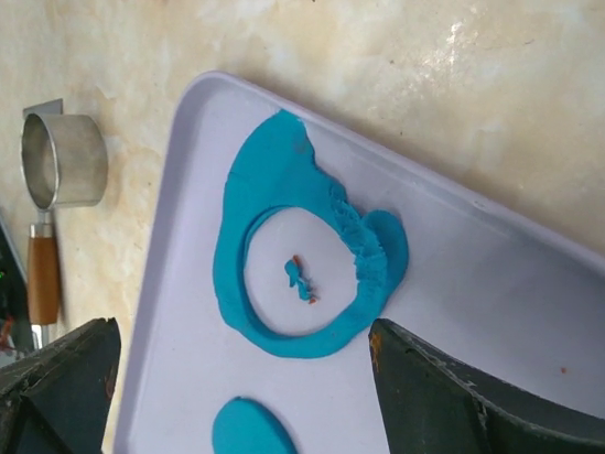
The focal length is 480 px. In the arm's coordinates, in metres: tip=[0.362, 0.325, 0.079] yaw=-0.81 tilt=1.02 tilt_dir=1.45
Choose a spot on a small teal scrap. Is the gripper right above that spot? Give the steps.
Small teal scrap: pixel (300, 278)
Going straight down, the gripper lands at: (345, 301)
Offset right in the image ≈ -0.024 m
Offset up in the image ≈ 0.006 m
Image right, in the arm's axes = (cos(yaw), sin(yaw)) = (cos(-0.81), sin(-0.81)) = (0.689, -0.724)
Image up, in the arm's axes = (-sin(yaw), cos(yaw)) = (0.724, 0.689)
Move = offset right * image right + offset up * image up = -0.024 * (0.689, -0.724) + 0.006 * (0.724, 0.689) = (-0.012, 0.022) m
Goal = tip + move = (0.362, 0.325) + (-0.012, 0.022) = (0.350, 0.347) m
Length of the move = sqrt((-0.012)^2 + 0.022^2) = 0.025 m
Lined up (within 0.02 m)? 0.025 >= 0.02, so no
